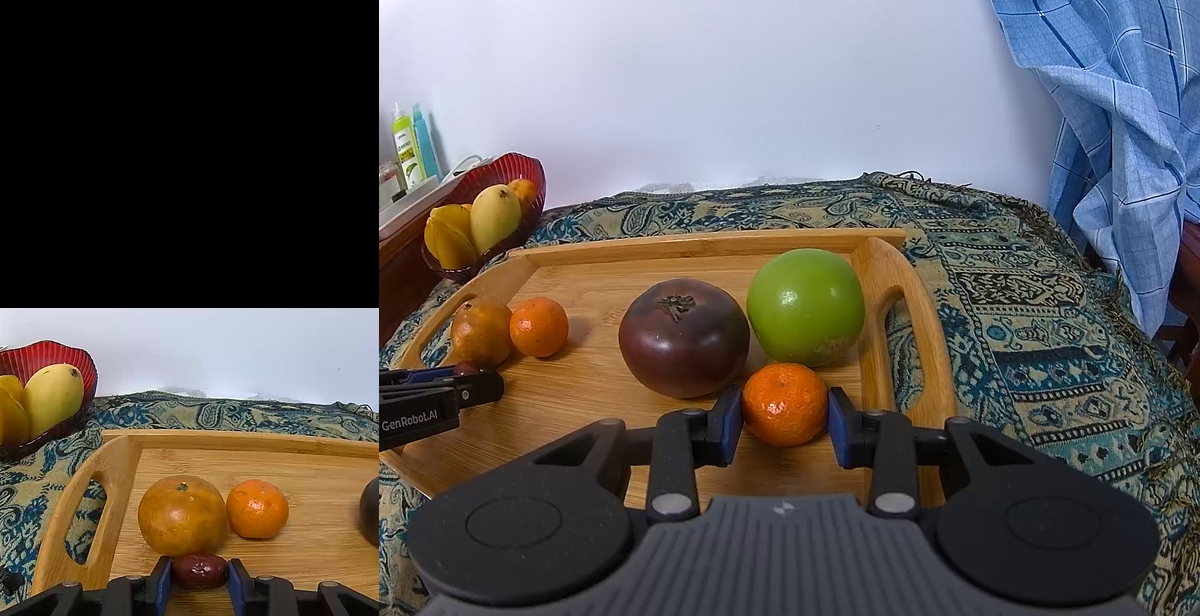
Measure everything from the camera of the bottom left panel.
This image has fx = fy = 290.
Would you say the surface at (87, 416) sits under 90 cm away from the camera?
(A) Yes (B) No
A
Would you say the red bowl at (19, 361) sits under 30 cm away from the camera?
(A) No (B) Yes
A
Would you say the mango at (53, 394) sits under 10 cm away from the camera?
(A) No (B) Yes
A
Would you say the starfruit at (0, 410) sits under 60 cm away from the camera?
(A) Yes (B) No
A
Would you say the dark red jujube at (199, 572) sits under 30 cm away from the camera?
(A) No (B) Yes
B
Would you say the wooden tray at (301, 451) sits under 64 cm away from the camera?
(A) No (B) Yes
B
